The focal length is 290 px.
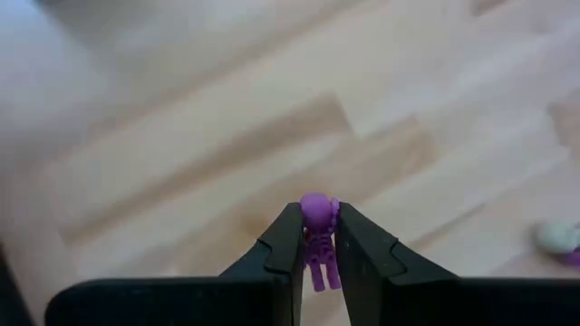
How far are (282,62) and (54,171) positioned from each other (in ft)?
0.636

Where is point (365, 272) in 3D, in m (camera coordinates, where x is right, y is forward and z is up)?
(0.018, 0.071, -0.026)

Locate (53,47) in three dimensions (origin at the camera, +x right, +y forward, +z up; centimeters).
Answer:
(-18.6, 22.7, 9.2)

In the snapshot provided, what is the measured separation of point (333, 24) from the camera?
0.227 m

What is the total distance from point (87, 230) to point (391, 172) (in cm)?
23.5

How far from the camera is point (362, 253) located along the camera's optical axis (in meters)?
0.072

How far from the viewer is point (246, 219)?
22.2 centimetres

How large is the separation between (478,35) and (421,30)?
0.045 meters

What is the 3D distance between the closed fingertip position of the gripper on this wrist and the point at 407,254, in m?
0.045

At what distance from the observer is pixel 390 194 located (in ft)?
0.730

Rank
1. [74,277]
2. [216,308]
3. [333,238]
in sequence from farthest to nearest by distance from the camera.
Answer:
[74,277] > [333,238] > [216,308]

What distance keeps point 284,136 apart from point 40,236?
7.92 inches

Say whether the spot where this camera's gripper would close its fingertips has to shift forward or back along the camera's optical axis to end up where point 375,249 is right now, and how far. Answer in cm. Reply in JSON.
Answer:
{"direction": "back", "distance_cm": 3.9}

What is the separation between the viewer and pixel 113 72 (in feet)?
0.741

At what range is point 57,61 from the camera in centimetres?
22.6

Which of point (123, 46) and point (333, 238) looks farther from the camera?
point (123, 46)

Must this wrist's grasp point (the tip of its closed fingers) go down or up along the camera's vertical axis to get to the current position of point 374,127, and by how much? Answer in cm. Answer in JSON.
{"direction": "up", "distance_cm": 4.8}

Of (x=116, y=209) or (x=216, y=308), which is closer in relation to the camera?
(x=216, y=308)

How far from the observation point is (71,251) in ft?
0.725

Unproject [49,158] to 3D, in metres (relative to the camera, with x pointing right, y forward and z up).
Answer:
(-0.187, 0.223, 0.005)

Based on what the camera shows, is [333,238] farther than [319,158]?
No

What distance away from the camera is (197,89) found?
0.740 feet

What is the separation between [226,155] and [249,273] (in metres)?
0.172

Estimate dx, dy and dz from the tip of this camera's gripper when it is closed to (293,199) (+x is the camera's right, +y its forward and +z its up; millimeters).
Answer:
(-10, 113, -7)

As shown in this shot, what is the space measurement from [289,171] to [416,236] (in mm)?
108

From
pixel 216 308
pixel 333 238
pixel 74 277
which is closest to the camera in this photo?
pixel 216 308

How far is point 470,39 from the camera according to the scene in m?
0.227
